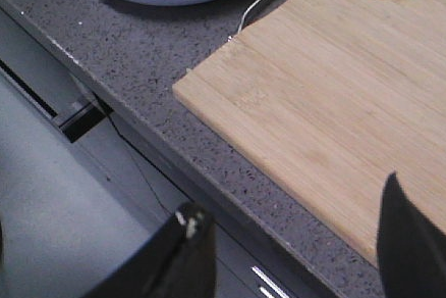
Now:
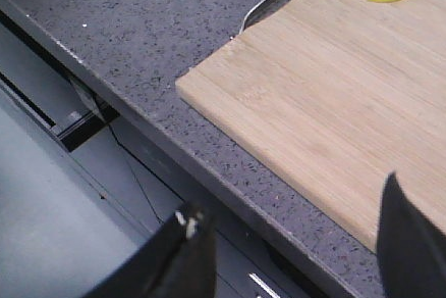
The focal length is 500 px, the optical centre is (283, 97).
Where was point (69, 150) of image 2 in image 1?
[71, 141]
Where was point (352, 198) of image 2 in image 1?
[351, 209]
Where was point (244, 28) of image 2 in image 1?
[243, 27]
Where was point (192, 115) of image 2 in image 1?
[190, 120]
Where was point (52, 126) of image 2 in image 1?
[54, 116]
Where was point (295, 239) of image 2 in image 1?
[293, 250]
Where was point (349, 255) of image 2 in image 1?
[348, 267]
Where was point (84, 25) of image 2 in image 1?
[79, 22]
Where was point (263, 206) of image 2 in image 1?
[261, 215]
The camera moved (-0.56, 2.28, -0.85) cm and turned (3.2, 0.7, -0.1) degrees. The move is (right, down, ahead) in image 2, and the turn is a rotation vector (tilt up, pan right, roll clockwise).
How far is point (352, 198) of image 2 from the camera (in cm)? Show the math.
Same point in image 1: (351, 209)
Lens distortion: small
Corrected for the turn = (351, 209) rotated by (-3.2, -0.7, 0.1) degrees = (345, 239)
Shift in y = 239 − 198 = 41 px
Pixels from centre = 239 − 97 = 142 px
Depth = (focal length × move down − pixels from centre × move ahead) ÷ shift = (500 × 2.28 − 142 × (-0.85)) ÷ 41 = (1140 − (-120.7)) ÷ 41 = 1260.7 ÷ 41 = 30.7 cm
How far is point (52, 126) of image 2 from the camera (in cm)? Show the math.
Same point in image 1: (54, 116)
Lens distortion: small
Corrected for the turn = (54, 116) rotated by (-3.2, -0.7, 0.1) degrees = (46, 144)
Shift in y = 144 − 126 = 18 px
Pixels from centre = 144 − 97 = 47 px
Depth = (focal length × move down − pixels from centre × move ahead) ÷ shift = (500 × 2.28 − 47 × (-0.85)) ÷ 18 = (1140 − (-39.95)) ÷ 18 = 1179.95 ÷ 18 = 65.6 cm
